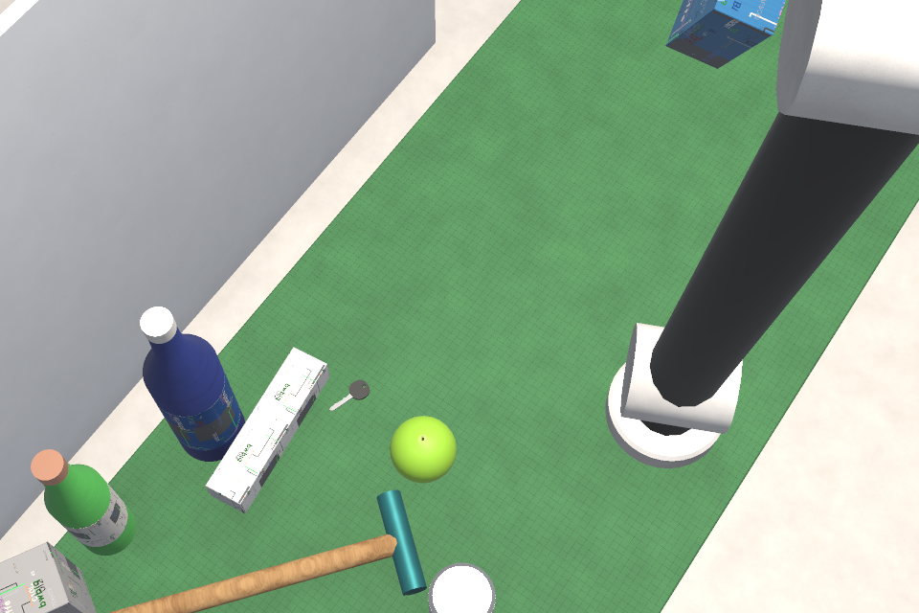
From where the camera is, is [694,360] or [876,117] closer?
[876,117]

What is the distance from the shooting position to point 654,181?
5.067ft

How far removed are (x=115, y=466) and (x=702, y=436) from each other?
1.055 metres

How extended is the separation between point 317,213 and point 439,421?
0.937 meters

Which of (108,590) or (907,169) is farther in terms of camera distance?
(907,169)

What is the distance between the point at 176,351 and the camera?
1.162m

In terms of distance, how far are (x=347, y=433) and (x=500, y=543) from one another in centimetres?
21.3

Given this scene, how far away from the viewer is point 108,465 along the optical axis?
6.595 feet

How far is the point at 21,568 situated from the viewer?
1205 mm

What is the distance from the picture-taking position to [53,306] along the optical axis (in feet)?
5.591

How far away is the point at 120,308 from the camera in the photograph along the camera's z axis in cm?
187.4

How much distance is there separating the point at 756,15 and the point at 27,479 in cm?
131.4

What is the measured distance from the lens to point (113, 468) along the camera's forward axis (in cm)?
200.7

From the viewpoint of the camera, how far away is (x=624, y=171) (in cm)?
155.0

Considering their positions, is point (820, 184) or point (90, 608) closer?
point (820, 184)

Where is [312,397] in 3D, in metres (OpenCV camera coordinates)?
(-0.167, 0.103, 1.398)

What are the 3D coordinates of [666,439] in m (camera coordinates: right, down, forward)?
(0.230, 0.147, 1.366)

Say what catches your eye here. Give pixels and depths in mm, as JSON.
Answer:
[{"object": "hammer", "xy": [309, 567], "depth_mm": 1310}, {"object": "box", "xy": [268, 430], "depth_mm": 1358}]
